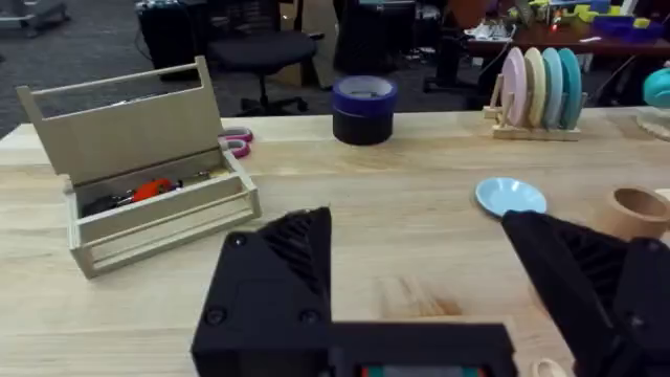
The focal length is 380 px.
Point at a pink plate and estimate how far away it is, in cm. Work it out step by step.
Pixel: (515, 84)
Endpoints: (513, 124), (516, 47)
Span in pixels = √((516 - 513)² + (124 - 47)²) = 77 px
Real span ≈ 10.9 cm
Distance from the camera = focal length × real span / span in pixels = 380 × 10.9 / 77 = 53.8 cm
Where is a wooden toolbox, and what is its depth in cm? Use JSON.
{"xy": [124, 145], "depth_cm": 43.5}
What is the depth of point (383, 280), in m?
0.37
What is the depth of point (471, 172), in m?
0.52
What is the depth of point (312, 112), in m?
2.65
